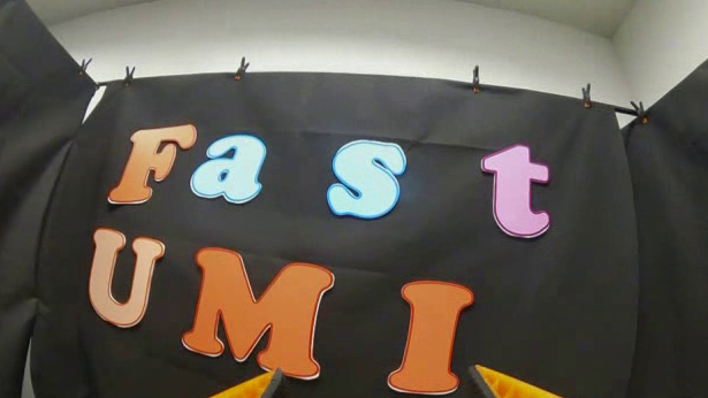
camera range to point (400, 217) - 30 inches.
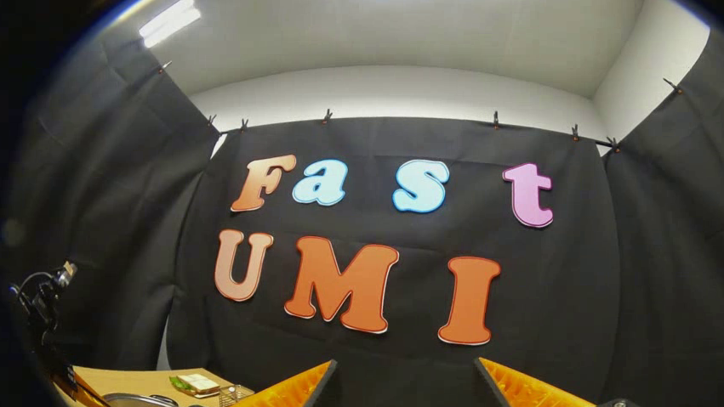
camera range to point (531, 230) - 27 inches.
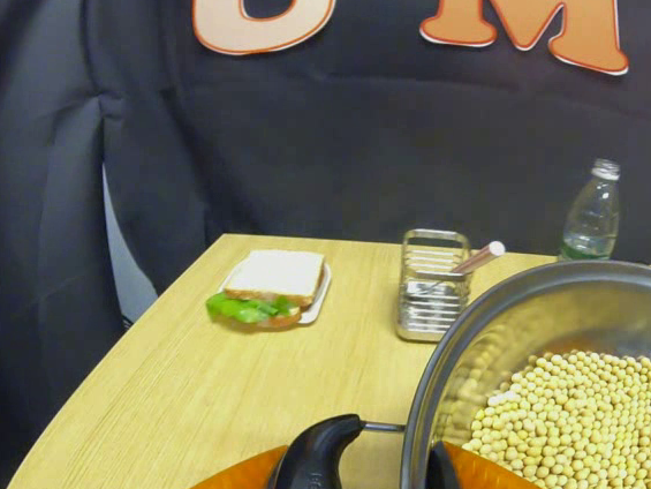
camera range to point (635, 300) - 7 inches.
